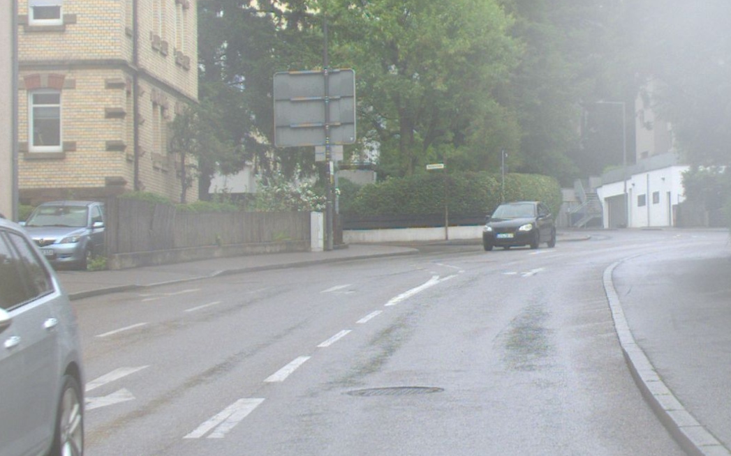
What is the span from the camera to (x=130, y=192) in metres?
56.9

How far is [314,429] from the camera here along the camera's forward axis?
1572 centimetres

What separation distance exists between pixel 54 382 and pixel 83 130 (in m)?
46.2

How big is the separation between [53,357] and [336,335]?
14380 mm

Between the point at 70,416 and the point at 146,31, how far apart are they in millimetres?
46100

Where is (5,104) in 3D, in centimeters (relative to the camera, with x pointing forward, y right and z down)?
(4295, -642, -219)

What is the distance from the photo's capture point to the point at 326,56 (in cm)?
7254

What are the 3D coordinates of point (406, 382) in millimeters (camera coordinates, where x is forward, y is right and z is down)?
(19188, 332, 1229)

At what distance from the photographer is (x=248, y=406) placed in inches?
684

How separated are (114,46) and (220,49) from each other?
2163cm

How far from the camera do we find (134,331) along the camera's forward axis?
91.1 ft

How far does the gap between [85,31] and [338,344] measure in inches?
1344

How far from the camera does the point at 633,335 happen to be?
2452 centimetres

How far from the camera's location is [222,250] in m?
56.9

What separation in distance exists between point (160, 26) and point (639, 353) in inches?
1500

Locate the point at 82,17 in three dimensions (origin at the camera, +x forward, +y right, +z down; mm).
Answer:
(57266, -6747, -5014)

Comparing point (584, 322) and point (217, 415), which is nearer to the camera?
point (217, 415)

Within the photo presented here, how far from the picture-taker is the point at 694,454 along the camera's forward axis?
44.8 feet

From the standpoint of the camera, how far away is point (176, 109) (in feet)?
201
